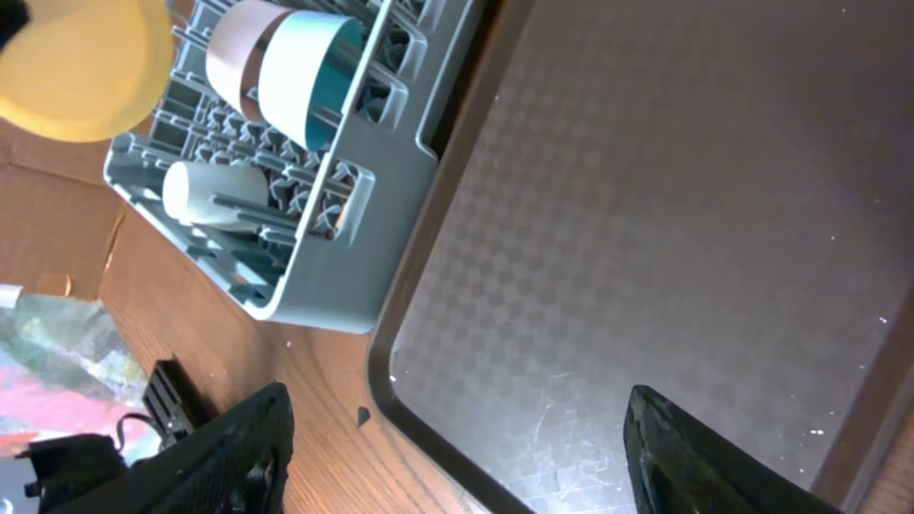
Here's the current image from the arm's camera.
Prompt: how far forward along the gripper's axis is the yellow plate @ <87, 57> relative to the finger tips
Give it in cm. Just the number.
Response: 32.2

Prompt: sideways and vertical correction to aim the gripper at the yellow plate @ <87, 57>? Give it in cm. Just the number. Use signs: + is left and down.
Response: (+29.2, -6.2)

